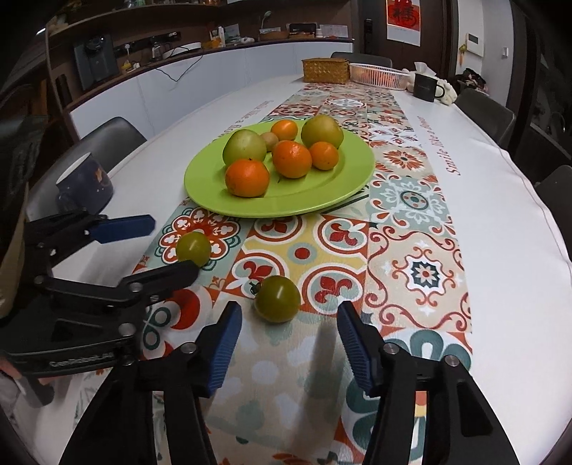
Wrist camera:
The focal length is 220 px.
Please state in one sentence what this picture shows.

The picture shows black robotic grippers over a long white table with a patterned runner, on which there are round green objects and a green plate of fruit.

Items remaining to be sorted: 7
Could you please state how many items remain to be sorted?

There are 7 items remaining to be sorted.

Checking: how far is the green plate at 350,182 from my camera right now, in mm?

It's about 189 mm away.

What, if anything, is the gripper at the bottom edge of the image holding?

Nothing; its fingers are open.

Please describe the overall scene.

A long white table with a colourful tile-patterned runner extends away from the camera, with a green plate of orange and green fruit on it. Black robotic grippers with blue-tipped fingers are visible in the foreground near small round green objects. Dark chairs, mugs, baskets and a curved counter with wooden shelving appear further back.

